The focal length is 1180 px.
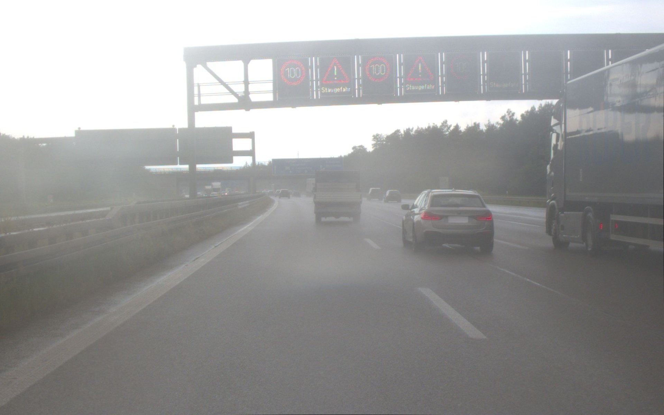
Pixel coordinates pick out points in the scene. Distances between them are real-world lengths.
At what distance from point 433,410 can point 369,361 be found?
2366mm

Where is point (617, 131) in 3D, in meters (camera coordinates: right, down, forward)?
(5.90, -1.47, 24.31)

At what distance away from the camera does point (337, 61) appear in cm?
5317

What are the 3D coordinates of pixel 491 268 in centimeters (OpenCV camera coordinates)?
(348, 140, 2543)

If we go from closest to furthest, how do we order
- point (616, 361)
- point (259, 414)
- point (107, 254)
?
point (259, 414) < point (616, 361) < point (107, 254)

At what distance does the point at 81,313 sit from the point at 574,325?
5.79 m

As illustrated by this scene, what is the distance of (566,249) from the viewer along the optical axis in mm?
24700

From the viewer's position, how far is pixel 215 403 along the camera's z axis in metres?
8.25

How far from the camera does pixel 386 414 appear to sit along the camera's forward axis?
7.93 metres

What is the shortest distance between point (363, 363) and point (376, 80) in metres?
43.7

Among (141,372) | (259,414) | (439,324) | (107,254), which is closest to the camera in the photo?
(259,414)

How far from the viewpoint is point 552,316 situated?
1387 centimetres

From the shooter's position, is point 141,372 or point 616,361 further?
point 616,361

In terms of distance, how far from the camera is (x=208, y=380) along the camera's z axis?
30.8ft

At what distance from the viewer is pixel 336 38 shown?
53104 mm

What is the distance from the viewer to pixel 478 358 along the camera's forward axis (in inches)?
416

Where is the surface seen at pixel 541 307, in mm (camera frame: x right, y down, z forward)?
(2656, 1304, 14903)

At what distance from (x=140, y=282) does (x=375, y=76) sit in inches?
1398

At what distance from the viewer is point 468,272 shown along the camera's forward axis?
25.5m

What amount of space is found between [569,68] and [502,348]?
43985mm

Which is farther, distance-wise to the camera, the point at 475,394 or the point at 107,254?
the point at 107,254

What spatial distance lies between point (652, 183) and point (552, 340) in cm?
1048
